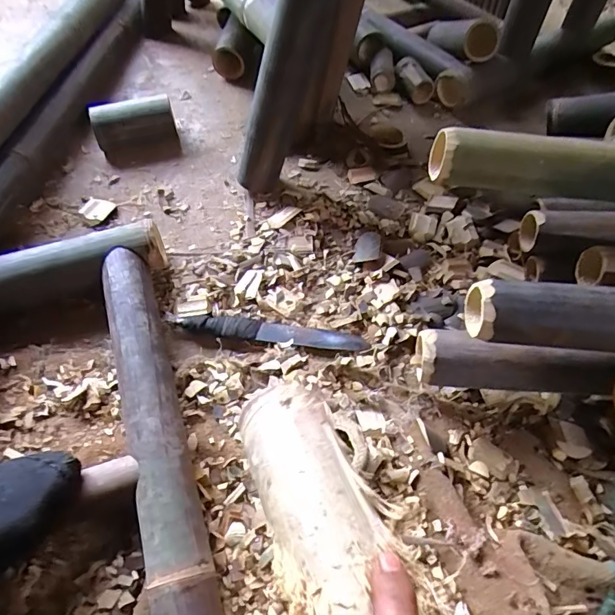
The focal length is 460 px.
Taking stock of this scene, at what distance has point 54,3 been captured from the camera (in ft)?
3.874

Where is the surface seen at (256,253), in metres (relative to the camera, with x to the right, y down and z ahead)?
(-0.080, -0.084, 0.711)

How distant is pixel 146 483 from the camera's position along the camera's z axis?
47.9cm

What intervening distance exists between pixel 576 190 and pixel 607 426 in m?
0.290

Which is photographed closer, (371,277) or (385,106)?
(371,277)

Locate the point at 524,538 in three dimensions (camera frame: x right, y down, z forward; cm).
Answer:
(23.0, 24.5, 48.4)

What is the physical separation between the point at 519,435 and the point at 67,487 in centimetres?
49.7

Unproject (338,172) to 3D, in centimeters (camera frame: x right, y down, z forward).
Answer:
(5.6, -24.5, 82.8)

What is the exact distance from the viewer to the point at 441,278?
0.684 meters

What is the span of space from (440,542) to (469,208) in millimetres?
502

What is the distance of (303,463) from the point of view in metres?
0.284

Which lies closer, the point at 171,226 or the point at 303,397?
the point at 303,397

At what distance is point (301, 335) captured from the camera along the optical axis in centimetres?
63.7

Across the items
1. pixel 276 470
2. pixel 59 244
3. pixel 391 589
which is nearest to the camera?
pixel 391 589

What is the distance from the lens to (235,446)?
553mm

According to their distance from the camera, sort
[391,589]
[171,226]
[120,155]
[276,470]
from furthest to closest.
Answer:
[120,155] > [171,226] > [276,470] > [391,589]

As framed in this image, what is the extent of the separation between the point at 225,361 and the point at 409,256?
0.324m

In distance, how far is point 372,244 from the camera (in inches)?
27.79

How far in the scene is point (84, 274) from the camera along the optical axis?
2.058 ft

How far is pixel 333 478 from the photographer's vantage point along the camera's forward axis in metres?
0.276

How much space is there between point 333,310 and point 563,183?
0.326 m

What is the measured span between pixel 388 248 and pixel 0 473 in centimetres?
56.6

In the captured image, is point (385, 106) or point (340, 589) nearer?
point (340, 589)
